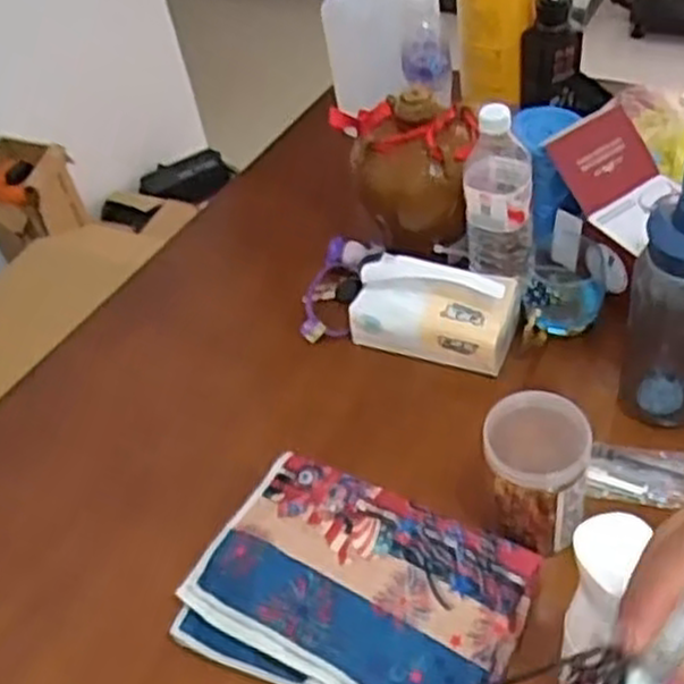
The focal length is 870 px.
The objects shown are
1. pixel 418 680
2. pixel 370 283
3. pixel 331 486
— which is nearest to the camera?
pixel 418 680

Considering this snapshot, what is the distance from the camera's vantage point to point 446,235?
3.106ft

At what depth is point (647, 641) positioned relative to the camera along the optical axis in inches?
13.48

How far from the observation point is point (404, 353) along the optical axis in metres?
0.908

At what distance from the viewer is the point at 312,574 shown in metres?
0.736

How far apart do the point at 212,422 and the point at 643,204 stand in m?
0.500

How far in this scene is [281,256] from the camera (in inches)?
41.28

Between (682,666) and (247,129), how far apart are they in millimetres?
1742

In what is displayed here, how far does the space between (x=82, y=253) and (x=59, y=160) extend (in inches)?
11.09

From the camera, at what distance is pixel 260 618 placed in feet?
2.331

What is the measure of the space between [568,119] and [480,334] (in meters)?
0.284

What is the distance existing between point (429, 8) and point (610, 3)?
1.892 m

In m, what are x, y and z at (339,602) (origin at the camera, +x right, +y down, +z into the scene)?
(-0.001, 0.211, 0.721)

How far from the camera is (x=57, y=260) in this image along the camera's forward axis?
52.53 inches

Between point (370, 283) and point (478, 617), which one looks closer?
point (478, 617)

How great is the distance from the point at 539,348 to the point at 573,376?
0.155ft

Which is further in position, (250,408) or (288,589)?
(250,408)

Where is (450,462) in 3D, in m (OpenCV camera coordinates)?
(0.105, 0.115, 0.835)

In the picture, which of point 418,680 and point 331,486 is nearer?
point 418,680

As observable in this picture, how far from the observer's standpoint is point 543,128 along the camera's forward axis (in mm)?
936

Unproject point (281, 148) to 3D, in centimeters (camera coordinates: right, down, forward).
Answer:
(-8.1, -26.3, 117.1)

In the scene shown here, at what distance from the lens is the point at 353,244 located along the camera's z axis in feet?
3.263

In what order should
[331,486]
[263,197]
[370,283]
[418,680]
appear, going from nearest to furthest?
1. [418,680]
2. [331,486]
3. [370,283]
4. [263,197]
